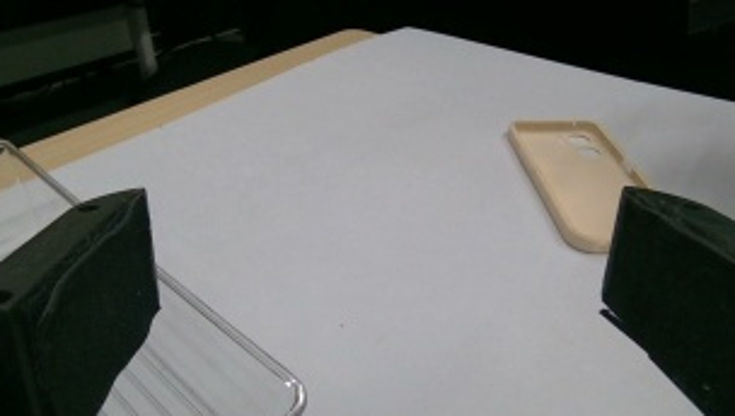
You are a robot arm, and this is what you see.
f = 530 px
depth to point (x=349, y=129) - 47.3 cm.
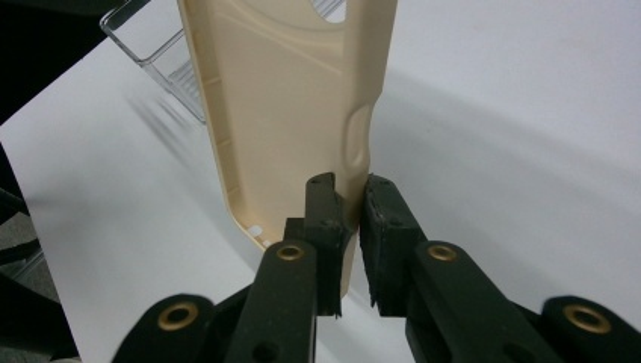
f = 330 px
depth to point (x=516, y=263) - 16.3 cm.
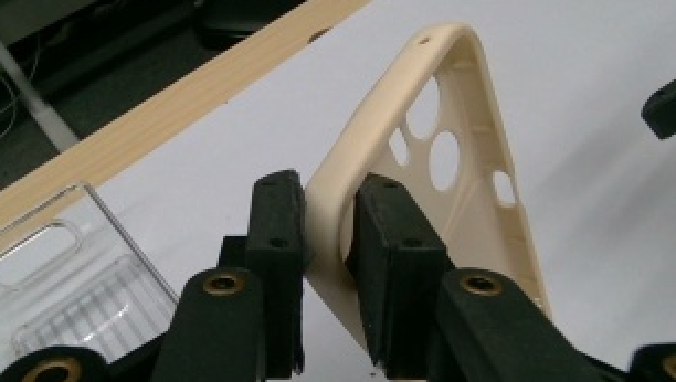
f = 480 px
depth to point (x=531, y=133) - 36.4 cm.
